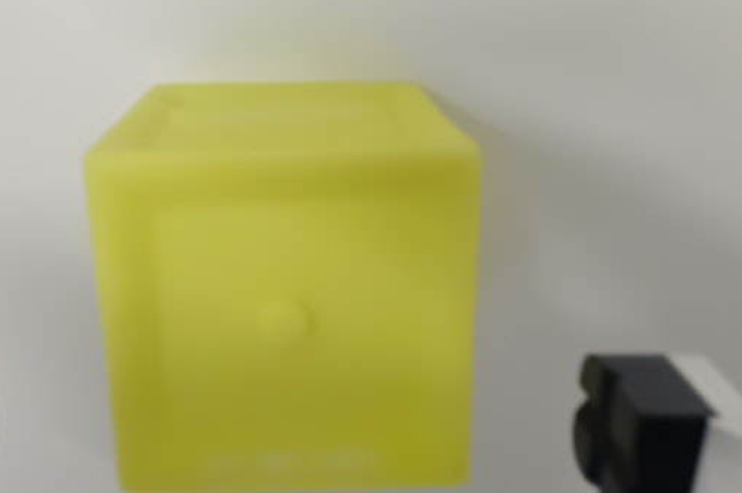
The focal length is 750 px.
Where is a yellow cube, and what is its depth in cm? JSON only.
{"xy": [284, 229], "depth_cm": 10.2}
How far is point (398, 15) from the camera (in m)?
0.145
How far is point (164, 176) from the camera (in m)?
0.099
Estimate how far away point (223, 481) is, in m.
0.114
